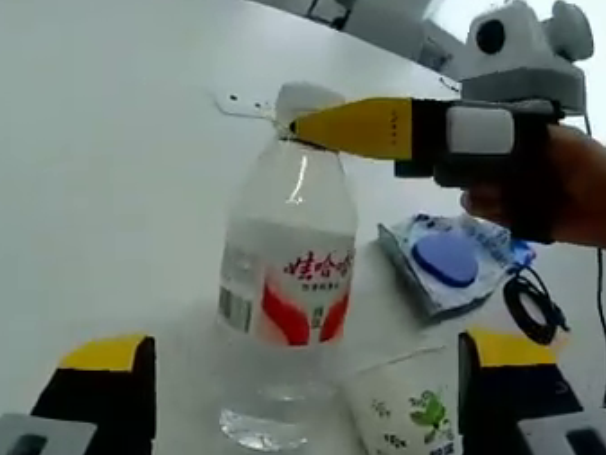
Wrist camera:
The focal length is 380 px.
How far does the spot at [326, 303] lie from the point of view of this shot? -> I'd say 15.6 cm.
From the camera's point of view, which is nearer: the spot at [189, 107] or the spot at [463, 49]? -> Looks like the spot at [189, 107].
Depth-wise, which is further back, the spot at [236, 331] or the spot at [463, 27]? -> I'd go with the spot at [463, 27].
What's the camera's distance to the spot at [475, 249]? -> Somewhere near 45.4 cm.
Range to the spot at [209, 126]? -> 38.4 cm.
What's the 3D distance the spot at [463, 49] to the spot at [326, 303]? -> That's roughly 286.6 cm.
